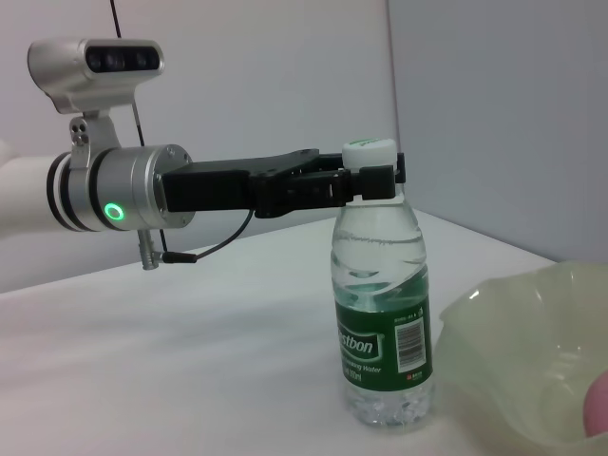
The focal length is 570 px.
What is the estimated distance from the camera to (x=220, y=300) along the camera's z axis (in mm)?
595

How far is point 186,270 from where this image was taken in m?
0.69

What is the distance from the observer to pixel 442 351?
0.36 m

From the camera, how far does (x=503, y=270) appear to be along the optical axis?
590 mm

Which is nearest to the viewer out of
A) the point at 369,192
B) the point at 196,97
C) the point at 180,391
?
the point at 369,192

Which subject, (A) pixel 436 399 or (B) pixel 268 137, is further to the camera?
(B) pixel 268 137

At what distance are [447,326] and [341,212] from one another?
106mm

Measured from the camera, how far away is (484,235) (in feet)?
2.27

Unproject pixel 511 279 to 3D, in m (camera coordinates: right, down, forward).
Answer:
(0.148, 0.037, 0.427)

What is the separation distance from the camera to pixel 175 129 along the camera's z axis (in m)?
0.76

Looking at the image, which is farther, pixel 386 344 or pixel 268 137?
pixel 268 137

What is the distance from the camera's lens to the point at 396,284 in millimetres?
337

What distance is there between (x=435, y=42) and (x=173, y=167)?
44.2cm

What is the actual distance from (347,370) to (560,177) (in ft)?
1.08

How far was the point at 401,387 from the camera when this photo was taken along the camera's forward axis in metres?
0.35

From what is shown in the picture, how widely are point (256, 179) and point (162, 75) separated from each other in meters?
0.46

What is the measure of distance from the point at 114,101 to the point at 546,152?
41.5 centimetres

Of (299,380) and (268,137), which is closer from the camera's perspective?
(299,380)

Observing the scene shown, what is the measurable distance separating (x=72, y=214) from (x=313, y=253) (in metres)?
0.35

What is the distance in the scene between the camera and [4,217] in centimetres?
41.7

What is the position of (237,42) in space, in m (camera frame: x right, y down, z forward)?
(-0.093, -0.241, 0.746)

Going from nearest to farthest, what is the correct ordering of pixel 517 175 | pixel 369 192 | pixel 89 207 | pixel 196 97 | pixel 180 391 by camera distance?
pixel 369 192 → pixel 89 207 → pixel 180 391 → pixel 517 175 → pixel 196 97

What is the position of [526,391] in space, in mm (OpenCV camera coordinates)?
(144, 108, 386)
